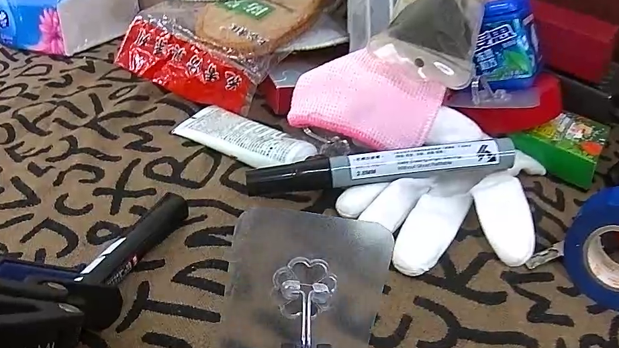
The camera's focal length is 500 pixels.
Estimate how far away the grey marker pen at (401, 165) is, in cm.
26.0
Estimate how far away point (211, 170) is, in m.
0.286
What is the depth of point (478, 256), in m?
0.230
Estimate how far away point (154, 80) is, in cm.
32.4
